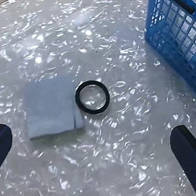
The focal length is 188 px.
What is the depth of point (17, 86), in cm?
27.0
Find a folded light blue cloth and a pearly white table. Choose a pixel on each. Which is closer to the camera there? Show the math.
Folded light blue cloth: pixel (52, 108), depth ≈ 24.5 cm
Pearly white table: pixel (56, 186), depth ≈ 20.1 cm
Comparison: 20.1 < 24.5
Answer: pearly white table
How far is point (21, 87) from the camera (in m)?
0.27
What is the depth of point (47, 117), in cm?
23.7
